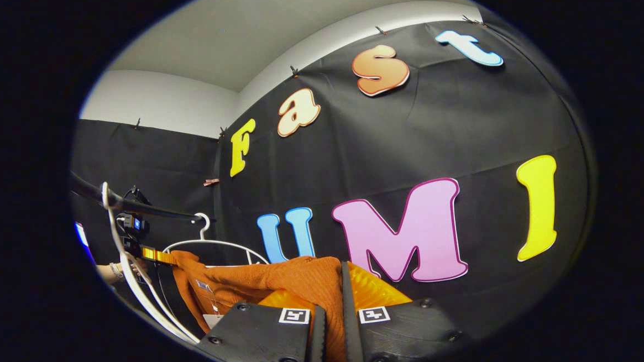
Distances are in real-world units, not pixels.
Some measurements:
What's the length of the vector from the spot at pixel 376,117 to the spot at pixel 328,299?
Answer:
Roughly 0.484 meters.
Does the spot at pixel 300,125 appear closer to the camera than the spot at pixel 360,215 in this picture?
Answer:
no
Estimate depth: the spot at pixel 252,122.
Answer:
It's 0.849 meters away.
What depth does the camera see the spot at pixel 385,55 at?
Answer:
It's roughly 0.435 meters from the lens.
How far does the spot at pixel 365,203 lie from the point of view of this shot?
Answer:
Roughly 0.433 meters.
Find the depth of the spot at pixel 376,117.
Answer:
Maybe 0.447 meters.
What is the depth value of the spot at pixel 328,299?
Answer:
It's about 0.080 meters away.
